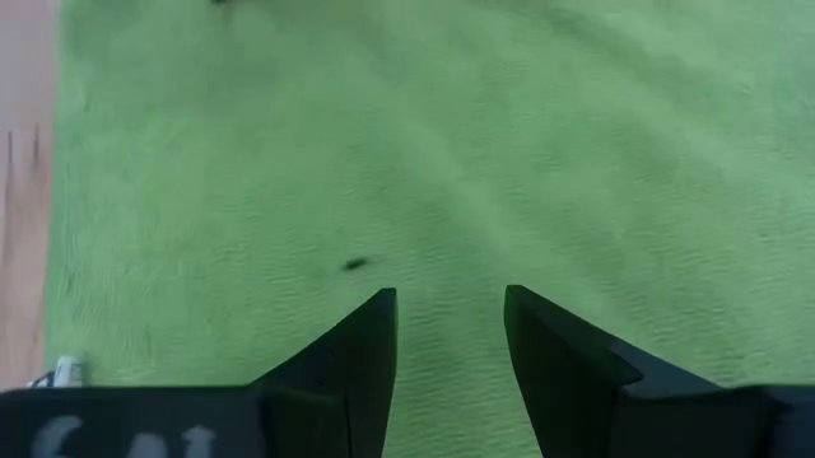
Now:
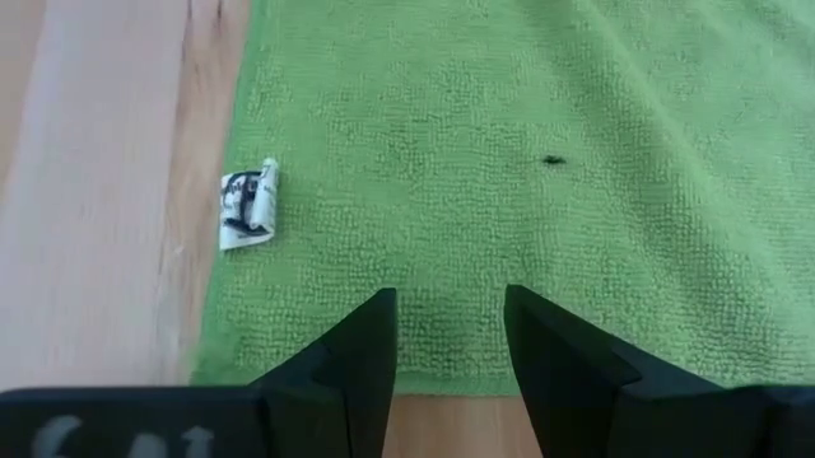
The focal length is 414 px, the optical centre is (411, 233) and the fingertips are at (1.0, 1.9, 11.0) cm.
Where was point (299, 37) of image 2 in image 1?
[116, 172]
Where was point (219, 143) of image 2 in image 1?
[42, 283]
